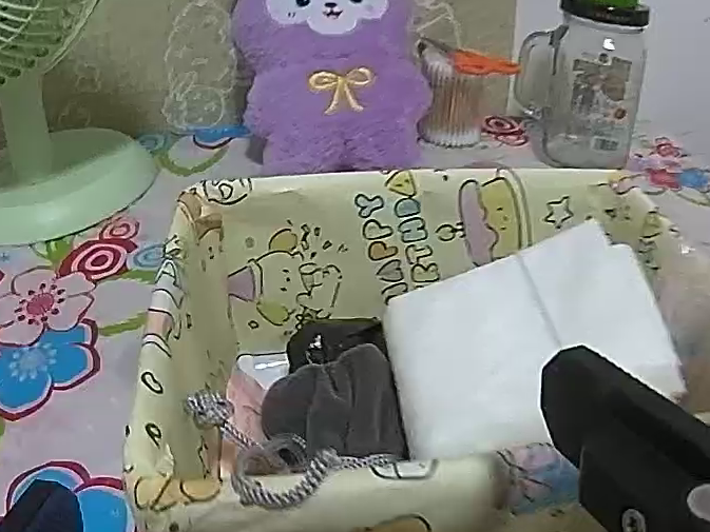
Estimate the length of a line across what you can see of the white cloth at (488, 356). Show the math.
Actual span ≈ 8.8 cm
Endpoints: (397, 387), (655, 301)
Span in the image = sqrt((655 - 397)^2 + (387 - 301)^2) = 272 px
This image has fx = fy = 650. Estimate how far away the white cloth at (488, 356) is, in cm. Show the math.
Depth = focal length * actual span / span in the image = 650 * 8.8 / 272 = 21.0 cm
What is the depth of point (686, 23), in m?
0.570
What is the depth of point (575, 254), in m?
0.205
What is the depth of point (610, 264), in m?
0.198
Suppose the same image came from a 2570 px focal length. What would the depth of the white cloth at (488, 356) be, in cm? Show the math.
Depth = focal length * actual span / span in the image = 2570 * 8.8 / 272 = 83.1 cm
